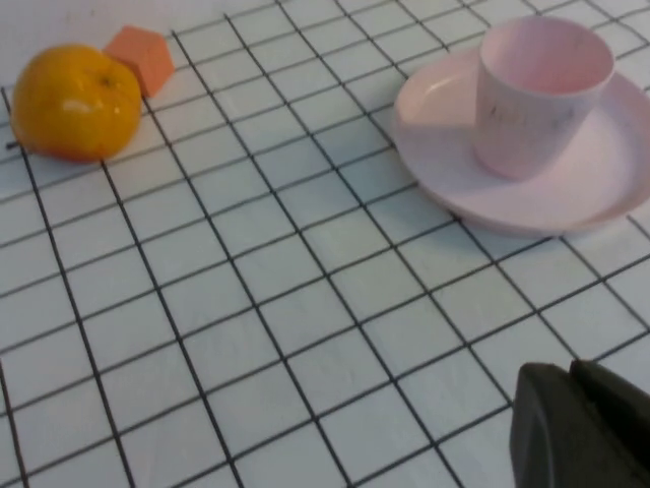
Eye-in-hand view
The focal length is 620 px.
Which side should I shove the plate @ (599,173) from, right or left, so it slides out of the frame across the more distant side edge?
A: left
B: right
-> B
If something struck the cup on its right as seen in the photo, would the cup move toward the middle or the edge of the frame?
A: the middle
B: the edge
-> A
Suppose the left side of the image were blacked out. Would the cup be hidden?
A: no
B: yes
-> A
